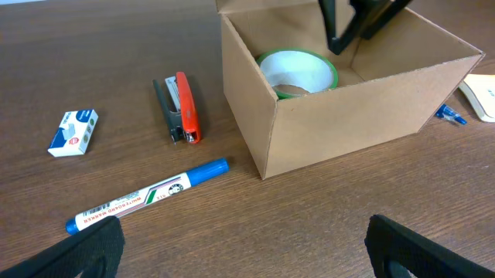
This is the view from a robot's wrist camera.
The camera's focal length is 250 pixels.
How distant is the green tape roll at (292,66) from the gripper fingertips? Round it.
About 0.22 meters straight-line.

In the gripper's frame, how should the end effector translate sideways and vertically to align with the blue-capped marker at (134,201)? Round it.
Move the gripper 0.09 meters to the left and 0.07 meters down.

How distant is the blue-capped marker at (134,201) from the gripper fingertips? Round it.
About 0.15 meters straight-line.

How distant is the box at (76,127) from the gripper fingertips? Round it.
About 0.24 meters straight-line.

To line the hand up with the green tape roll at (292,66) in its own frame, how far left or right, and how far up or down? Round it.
Aligning the claw with the green tape roll at (292,66) in the end effector's frame takes 0.05 meters to the right and 0.02 meters up.

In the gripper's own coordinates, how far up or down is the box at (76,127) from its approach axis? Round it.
The gripper's vertical error to the box at (76,127), expressed in its own frame, is 0.03 meters down.

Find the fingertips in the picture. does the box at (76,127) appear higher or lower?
In the picture, the box at (76,127) appears higher than the fingertips.

